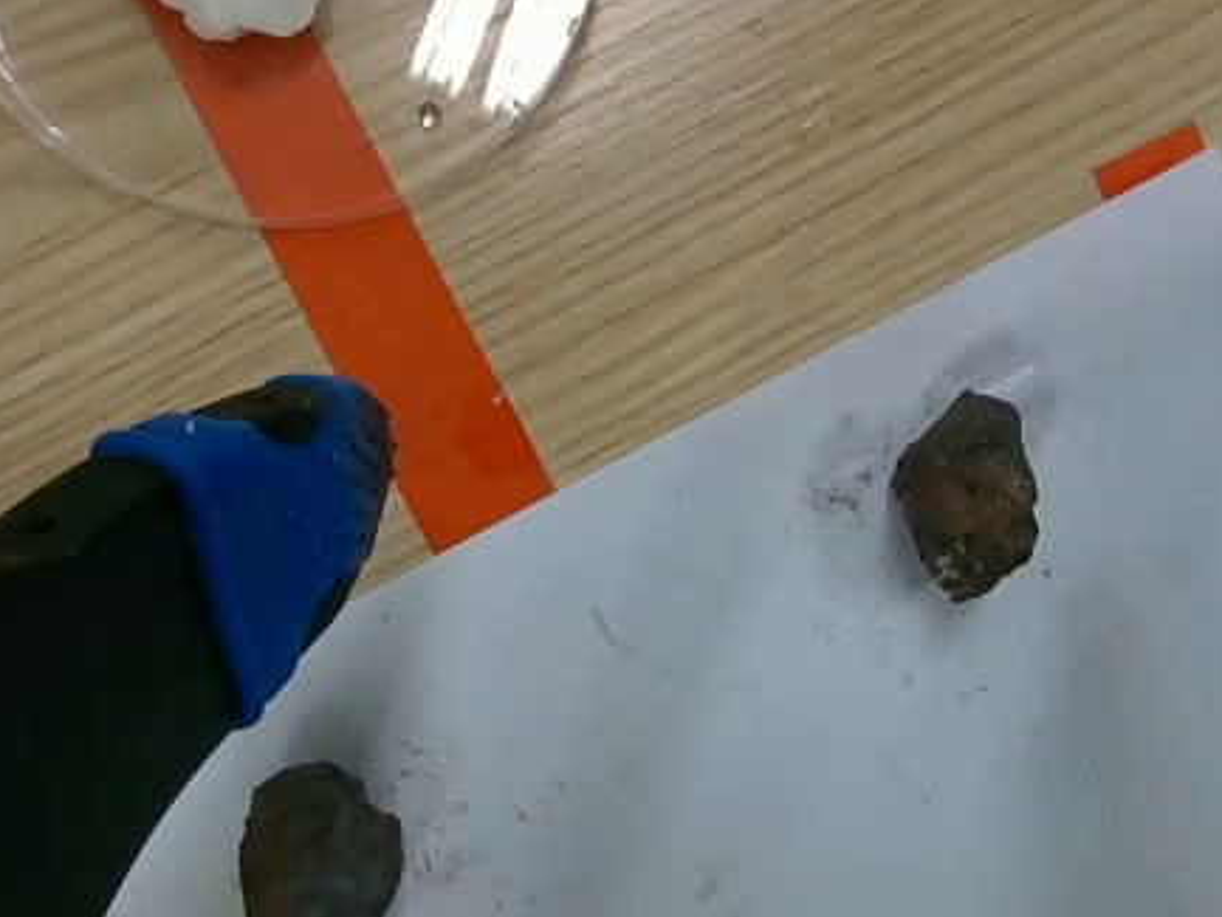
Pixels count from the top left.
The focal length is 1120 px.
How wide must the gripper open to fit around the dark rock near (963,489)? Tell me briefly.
roughly 1.9 cm

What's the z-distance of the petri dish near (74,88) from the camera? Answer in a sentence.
I'd say 15.6 cm.

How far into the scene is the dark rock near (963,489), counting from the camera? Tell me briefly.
Looks like 15.2 cm.

